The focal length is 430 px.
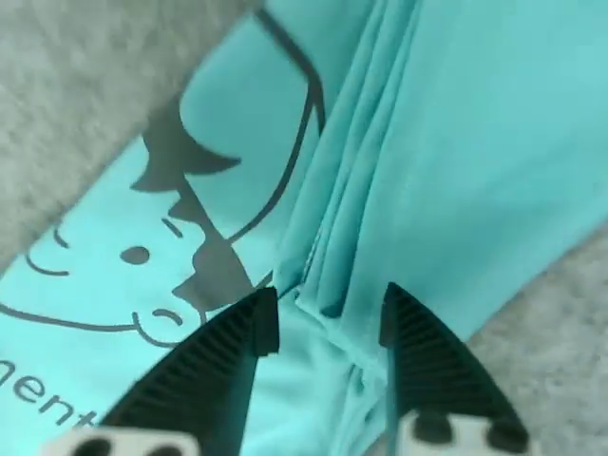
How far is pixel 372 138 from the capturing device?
130 mm

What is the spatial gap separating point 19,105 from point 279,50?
0.09 meters

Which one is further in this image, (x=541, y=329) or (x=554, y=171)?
(x=541, y=329)

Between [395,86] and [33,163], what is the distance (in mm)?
122

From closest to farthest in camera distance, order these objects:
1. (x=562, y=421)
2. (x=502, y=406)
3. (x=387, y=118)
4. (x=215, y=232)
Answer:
(x=502, y=406) < (x=387, y=118) < (x=215, y=232) < (x=562, y=421)

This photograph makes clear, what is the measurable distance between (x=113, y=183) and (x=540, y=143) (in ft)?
0.46

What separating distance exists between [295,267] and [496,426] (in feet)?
0.26

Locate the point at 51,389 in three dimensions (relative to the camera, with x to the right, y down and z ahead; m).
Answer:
(-0.102, 0.066, 0.175)

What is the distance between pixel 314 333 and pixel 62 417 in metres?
0.12

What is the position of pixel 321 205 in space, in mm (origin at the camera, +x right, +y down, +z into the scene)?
(6, -7, 138)

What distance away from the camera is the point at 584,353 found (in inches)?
6.40

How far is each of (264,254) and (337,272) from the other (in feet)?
0.10

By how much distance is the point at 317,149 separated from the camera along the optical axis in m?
0.14

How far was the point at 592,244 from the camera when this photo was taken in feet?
0.49

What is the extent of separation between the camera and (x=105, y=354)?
0.554 ft

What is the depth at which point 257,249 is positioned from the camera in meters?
0.15

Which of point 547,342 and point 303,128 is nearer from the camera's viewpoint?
point 303,128

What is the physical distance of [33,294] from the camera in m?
0.16

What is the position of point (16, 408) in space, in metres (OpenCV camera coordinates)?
(-0.119, 0.075, 0.179)

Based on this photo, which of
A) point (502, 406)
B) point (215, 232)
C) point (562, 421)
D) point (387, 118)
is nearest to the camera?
point (502, 406)

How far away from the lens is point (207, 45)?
0.13 m

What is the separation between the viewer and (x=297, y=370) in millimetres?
150

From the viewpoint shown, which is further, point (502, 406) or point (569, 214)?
point (569, 214)
